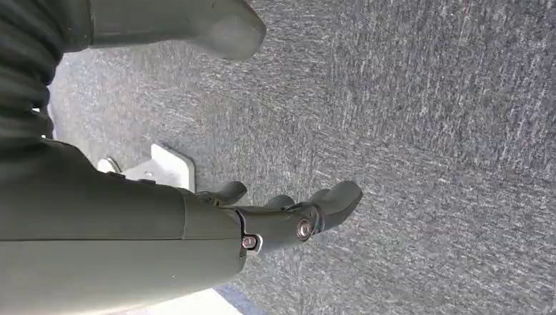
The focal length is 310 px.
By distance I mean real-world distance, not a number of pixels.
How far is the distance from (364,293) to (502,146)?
38.7 centimetres

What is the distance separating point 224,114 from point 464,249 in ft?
1.955

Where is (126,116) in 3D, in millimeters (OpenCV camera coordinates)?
(-603, -165, 1221)

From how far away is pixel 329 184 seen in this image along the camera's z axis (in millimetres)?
629

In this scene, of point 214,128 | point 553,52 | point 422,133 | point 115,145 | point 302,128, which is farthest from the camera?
point 115,145

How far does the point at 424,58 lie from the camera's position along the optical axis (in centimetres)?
46.4

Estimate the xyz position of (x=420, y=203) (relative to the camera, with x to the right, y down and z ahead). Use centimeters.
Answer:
(23.9, 7.8, 51.7)

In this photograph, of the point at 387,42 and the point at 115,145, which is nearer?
the point at 387,42

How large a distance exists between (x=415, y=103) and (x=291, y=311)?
24.06 inches

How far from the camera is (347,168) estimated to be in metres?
0.594

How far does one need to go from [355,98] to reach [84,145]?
1637mm

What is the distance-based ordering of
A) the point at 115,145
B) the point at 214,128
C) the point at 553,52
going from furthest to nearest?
the point at 115,145 → the point at 214,128 → the point at 553,52

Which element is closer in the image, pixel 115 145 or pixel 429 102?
pixel 429 102

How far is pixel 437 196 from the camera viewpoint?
19.54 inches

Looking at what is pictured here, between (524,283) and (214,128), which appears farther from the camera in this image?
(214,128)

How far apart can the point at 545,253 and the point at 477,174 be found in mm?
134

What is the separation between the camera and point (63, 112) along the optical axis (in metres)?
1.802

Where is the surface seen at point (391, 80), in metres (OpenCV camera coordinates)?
(0.184, -0.125, 0.504)

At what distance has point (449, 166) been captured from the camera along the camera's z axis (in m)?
0.475

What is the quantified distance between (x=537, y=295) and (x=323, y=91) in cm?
45.5

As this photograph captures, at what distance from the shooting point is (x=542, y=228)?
41.7 centimetres

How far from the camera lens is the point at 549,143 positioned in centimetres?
39.2

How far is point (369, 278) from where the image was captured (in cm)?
61.5
